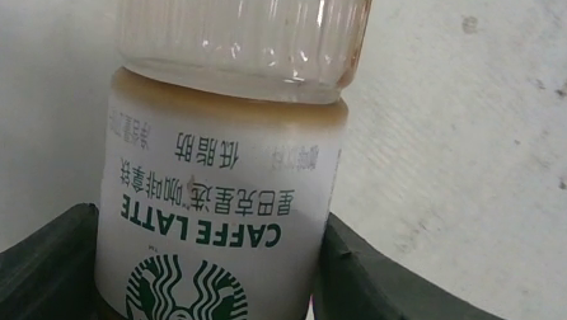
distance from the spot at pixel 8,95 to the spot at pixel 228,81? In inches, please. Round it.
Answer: Estimated: 3 inches.
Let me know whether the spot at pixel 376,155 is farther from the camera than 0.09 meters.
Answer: Yes
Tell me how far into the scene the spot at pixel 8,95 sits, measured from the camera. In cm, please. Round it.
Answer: 15 centimeters, roughly.
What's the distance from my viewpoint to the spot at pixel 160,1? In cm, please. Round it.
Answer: Roughly 10 centimeters from the viewpoint.
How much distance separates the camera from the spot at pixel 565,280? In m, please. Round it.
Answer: 0.28 meters.
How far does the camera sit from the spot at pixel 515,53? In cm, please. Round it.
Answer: Depth: 23 centimeters.
